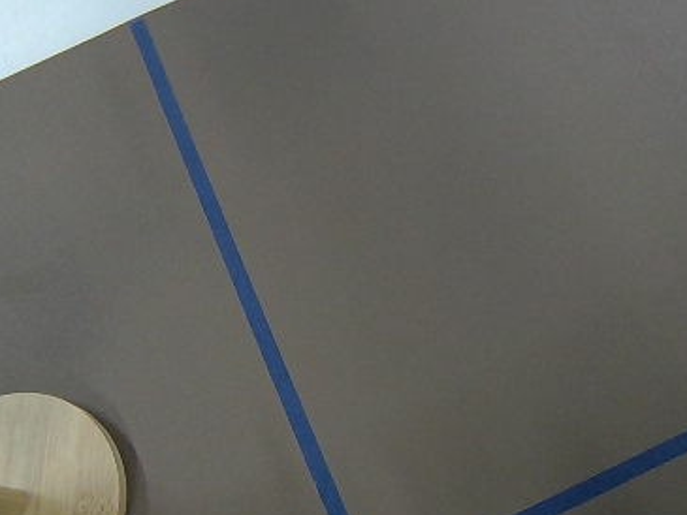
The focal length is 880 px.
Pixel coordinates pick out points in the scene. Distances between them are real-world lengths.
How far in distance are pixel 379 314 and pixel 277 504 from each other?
11.8cm

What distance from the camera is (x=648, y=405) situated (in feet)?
1.478

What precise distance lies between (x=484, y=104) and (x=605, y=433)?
0.211 metres

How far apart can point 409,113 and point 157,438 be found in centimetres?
24.2

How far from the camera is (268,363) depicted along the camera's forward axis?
50.2cm

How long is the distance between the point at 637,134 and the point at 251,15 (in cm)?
25.9

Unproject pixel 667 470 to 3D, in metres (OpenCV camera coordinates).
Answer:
(0.168, 0.111, 0.437)

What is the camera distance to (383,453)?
47.0 cm

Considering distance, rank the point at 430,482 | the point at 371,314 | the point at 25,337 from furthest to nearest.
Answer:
the point at 25,337, the point at 371,314, the point at 430,482

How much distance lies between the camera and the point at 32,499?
48.9 centimetres

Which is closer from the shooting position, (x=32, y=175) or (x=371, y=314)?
(x=371, y=314)

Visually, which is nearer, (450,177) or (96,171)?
(450,177)

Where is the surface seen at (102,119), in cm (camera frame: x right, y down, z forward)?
(-15.2, -8.7, 58.2)

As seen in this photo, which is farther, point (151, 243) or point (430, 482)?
point (151, 243)

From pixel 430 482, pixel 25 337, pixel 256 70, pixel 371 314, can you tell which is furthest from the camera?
pixel 256 70

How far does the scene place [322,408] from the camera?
48.6 cm

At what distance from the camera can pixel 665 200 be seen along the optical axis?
19.22 inches

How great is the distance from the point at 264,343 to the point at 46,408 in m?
0.126

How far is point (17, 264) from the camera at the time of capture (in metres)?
0.557

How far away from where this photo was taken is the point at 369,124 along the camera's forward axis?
0.543 m

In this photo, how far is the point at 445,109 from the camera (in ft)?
1.759

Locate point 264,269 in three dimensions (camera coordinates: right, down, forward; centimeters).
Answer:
(-4.6, 0.7, 52.3)

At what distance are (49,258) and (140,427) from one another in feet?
0.408
